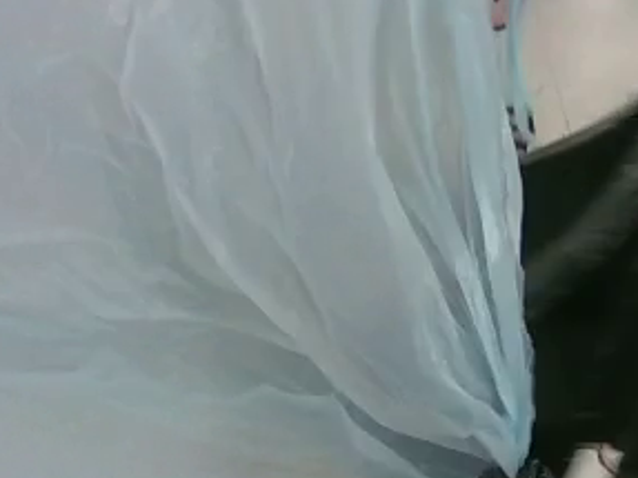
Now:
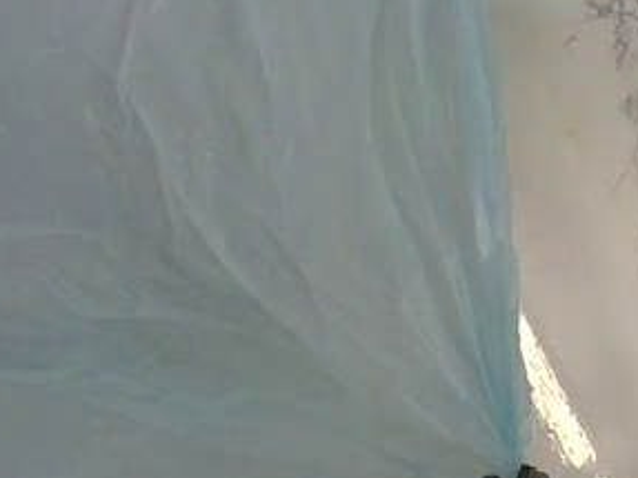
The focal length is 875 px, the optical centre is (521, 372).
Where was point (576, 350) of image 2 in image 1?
out of view
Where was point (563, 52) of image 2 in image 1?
out of view
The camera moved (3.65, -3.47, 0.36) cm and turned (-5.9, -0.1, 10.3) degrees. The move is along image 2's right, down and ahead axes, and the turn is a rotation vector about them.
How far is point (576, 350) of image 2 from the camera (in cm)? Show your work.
Match in image 1: out of view, so can't triangulate
Depth ≈ 35.6 cm
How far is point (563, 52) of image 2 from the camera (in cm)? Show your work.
Match in image 1: out of view, so can't triangulate
Depth ≈ 33.2 cm
